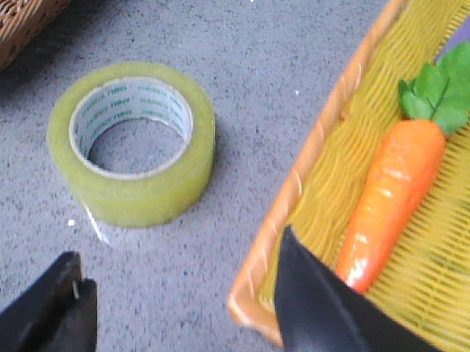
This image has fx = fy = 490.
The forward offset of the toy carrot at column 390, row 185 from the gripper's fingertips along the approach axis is 0.18 m.
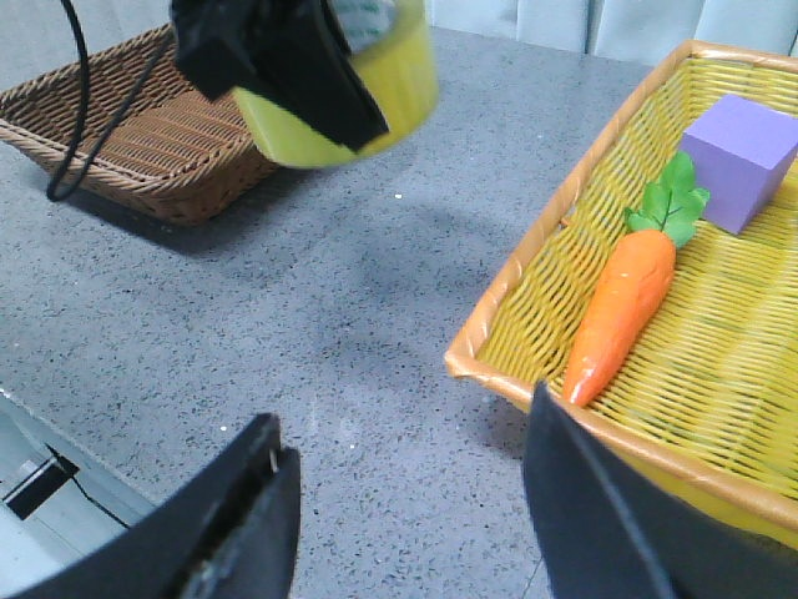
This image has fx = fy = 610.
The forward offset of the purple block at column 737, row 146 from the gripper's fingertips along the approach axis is 0.31 m.
